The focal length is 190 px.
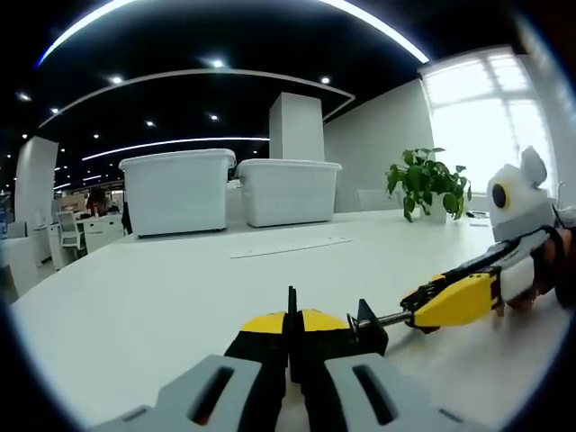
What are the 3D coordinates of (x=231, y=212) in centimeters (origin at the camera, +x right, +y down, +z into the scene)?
(-25.3, -2.7, 75.0)

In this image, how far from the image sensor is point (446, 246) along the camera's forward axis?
0.323m

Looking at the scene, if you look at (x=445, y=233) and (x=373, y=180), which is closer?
(x=445, y=233)

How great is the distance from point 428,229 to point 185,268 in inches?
26.87

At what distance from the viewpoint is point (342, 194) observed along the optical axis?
12.632 ft

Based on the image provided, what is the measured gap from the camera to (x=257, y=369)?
52mm

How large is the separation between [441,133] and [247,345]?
2.790m

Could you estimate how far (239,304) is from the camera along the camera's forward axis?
0.182 meters

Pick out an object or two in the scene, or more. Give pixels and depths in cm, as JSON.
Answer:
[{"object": "clamp", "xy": [360, 322], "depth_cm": 9.6}, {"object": "white table", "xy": [162, 297], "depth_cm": 17.5}, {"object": "plant", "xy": [427, 183], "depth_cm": 59.2}]

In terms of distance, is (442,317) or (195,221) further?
(195,221)

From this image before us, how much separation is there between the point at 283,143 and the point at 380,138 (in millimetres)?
1599

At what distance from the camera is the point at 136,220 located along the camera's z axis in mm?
491

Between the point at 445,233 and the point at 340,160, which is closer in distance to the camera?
the point at 445,233

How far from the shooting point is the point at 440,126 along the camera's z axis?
5.550ft

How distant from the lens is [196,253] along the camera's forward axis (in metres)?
0.366

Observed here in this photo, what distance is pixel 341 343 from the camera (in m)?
0.068

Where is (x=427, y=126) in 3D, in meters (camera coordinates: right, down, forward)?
(1.786, -1.244, 1.849)

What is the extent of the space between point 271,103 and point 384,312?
13.129 ft
